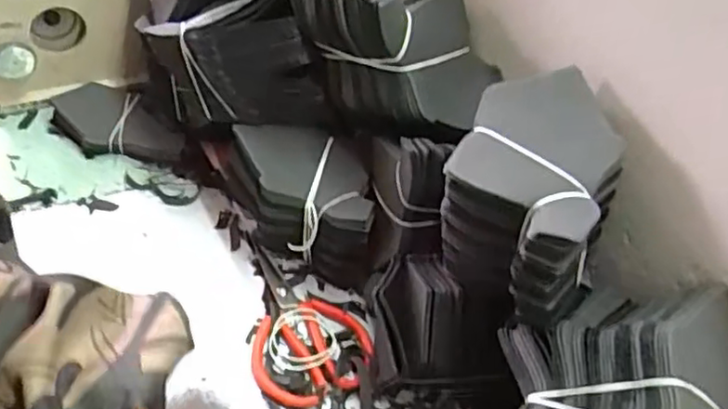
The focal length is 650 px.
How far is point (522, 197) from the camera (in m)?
0.420
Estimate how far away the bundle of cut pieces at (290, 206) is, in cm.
63.7
